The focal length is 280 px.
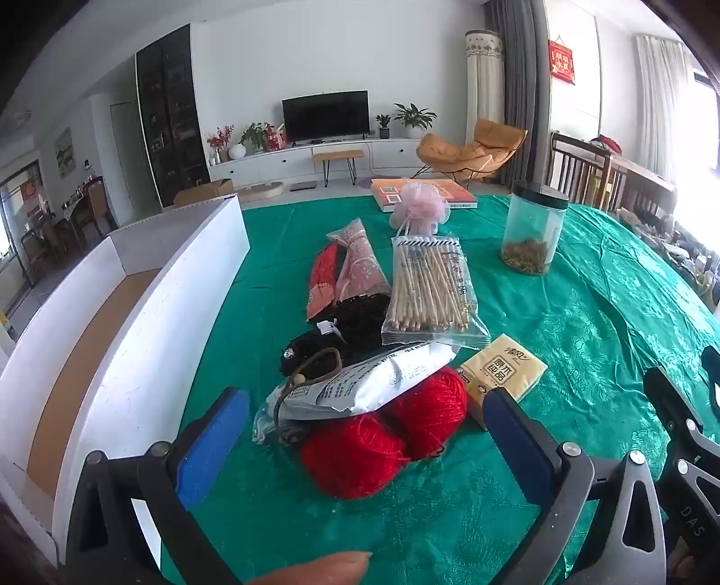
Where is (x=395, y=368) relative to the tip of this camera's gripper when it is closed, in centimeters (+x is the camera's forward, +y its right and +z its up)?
(1.5, 1.7, 0.3)

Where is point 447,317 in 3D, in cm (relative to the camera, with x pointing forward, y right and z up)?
(18.2, 5.6, -0.6)

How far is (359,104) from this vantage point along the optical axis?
2.159 m

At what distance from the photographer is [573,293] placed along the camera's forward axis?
29.5 centimetres

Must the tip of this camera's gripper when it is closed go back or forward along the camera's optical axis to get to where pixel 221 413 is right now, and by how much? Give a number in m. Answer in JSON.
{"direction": "back", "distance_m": 0.044}

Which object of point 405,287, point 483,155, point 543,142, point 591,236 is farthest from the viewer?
point 543,142

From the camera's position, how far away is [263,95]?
2011 millimetres

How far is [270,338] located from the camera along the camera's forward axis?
27.0cm

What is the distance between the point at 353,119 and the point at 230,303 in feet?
8.840

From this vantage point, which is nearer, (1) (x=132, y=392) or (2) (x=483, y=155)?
(1) (x=132, y=392)

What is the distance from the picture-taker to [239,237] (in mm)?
387

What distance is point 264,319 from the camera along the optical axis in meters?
0.293

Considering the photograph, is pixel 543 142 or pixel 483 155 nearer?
pixel 483 155

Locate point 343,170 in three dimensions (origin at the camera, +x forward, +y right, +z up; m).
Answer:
(2.450, -0.207, 1.354)

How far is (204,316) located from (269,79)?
2.908 m

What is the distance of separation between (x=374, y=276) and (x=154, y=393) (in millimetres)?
236

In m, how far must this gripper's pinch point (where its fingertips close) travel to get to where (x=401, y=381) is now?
0.026

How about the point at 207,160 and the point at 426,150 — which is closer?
the point at 426,150

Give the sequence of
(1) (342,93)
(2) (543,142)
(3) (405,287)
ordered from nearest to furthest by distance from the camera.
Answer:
(3) (405,287) → (2) (543,142) → (1) (342,93)

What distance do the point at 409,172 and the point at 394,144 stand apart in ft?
1.045

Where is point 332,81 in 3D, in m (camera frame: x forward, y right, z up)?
(2.001, -0.311, 2.210)

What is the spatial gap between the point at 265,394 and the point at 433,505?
6.29 inches

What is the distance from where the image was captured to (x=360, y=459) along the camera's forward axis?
0.424 ft

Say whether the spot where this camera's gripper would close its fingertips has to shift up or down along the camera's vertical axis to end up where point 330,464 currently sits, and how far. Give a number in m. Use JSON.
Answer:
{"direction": "down", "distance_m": 0.048}

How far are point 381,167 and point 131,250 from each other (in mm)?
2544

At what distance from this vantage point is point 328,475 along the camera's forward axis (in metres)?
0.131

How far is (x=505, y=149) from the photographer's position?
167.4cm
